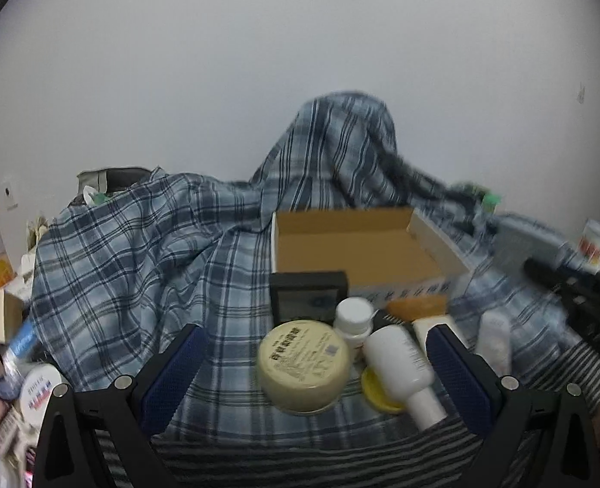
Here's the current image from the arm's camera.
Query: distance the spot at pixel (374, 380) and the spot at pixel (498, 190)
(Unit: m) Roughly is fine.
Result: ~0.81 m
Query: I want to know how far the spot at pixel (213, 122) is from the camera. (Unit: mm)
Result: 488 mm, roughly.
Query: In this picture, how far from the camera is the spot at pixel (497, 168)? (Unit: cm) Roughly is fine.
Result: It's roughly 63 cm from the lens.
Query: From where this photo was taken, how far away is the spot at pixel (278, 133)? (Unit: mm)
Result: Roughly 522 mm from the viewpoint.
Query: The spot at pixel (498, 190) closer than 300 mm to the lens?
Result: no
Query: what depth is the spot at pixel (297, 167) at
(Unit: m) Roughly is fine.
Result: It's about 0.40 m away.
